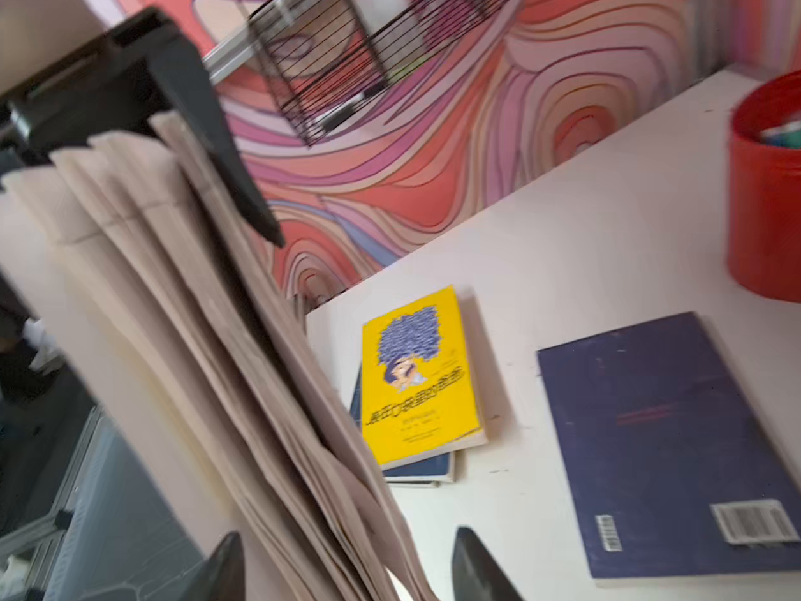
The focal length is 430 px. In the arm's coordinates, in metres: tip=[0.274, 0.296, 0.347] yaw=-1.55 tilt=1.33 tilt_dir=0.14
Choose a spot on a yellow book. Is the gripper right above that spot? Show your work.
Yellow book: pixel (420, 409)
Spot straight below the gripper: below the picture
Offset right in the picture ≈ -0.068 m
Offset up in the picture ≈ 0.250 m
Picture right, in the arm's axes = (cos(yaw), sin(yaw)) = (cos(-1.55), sin(-1.55)) = (0.021, -1.000)
Picture up, in the arm's axes = (-sin(yaw), cos(yaw)) = (1.000, 0.021)
Move = offset right × picture right + offset up × picture up = -0.068 × (0.021, -1.000) + 0.250 × (1.000, 0.021) = (0.249, 0.073) m
New position = tip + move = (0.274, 0.296) + (0.249, 0.073) = (0.523, 0.369) m
Length of the move = √(0.249² + 0.073²) = 0.259 m
Lined up (within 0.02 m)? 0.259 ≥ 0.02, so no
